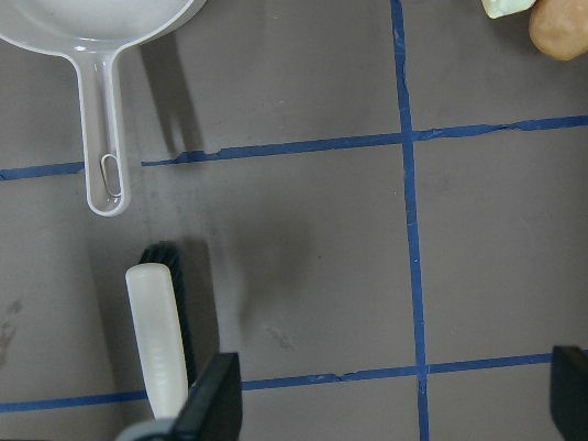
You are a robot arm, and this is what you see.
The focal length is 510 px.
If the hand sits mid-frame, which side of it, right or left, has more room to spare because of the dustpan handle at <96, 67>?
right

A horizontal line sweeps down the photo from the top edge. Which of the brush handle at <150, 287> or the dustpan handle at <96, 67> does it touch first?
the dustpan handle

To separate the brush handle at <150, 287> from the gripper, is it good advice to move the brush handle at <150, 287> toward the camera image's left?
yes

Suppose the dustpan handle at <96, 67> gets bumped leftward in the photo. Does that move it toward the centre?
no

